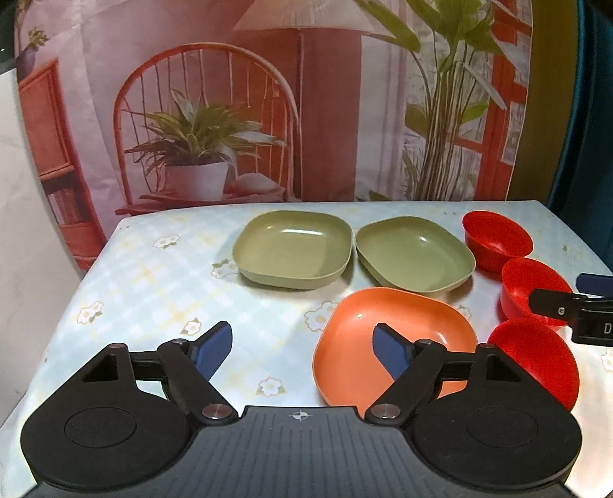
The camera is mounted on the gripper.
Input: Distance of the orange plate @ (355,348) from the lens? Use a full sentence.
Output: Looking through the camera, the orange plate @ (355,348) is about 260mm away.
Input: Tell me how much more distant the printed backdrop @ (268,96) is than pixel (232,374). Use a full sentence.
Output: With pixel (232,374) set to zero depth, the printed backdrop @ (268,96) sits at 216mm.
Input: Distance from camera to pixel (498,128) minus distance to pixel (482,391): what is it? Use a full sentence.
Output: Along the optical axis, pixel (498,128) is offset behind pixel (482,391) by 407mm.
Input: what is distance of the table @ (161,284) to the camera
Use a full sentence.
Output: The table @ (161,284) appears at a camera distance of 350mm.
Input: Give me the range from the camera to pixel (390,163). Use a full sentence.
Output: From where the picture was taken, pixel (390,163) is about 548mm away.
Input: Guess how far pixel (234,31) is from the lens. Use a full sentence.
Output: Pixel (234,31) has a depth from the camera of 382mm.
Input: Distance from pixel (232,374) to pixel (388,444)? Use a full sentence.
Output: The actual distance between pixel (388,444) and pixel (232,374) is close to 231mm.
